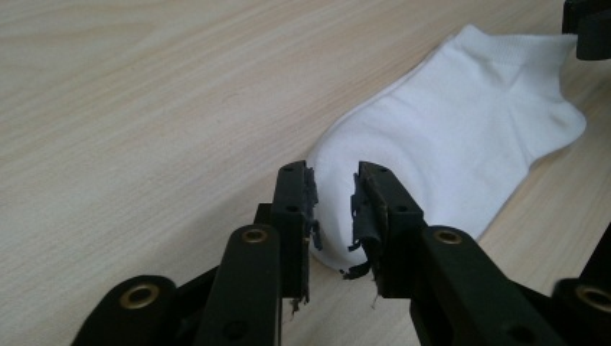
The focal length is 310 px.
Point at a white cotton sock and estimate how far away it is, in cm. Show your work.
Location: (457, 127)
Opposite edges: (397, 82), (495, 215)
Size in pixels = √((495 - 397)² + (215 - 82)²) = 165 px
Actual size ≈ 8.9 cm
Distance = focal length × actual size / size in pixels = 310 × 8.9 / 165 = 16.7 cm
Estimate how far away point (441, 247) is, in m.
0.062
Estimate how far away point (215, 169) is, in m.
0.138
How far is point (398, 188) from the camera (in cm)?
7.8
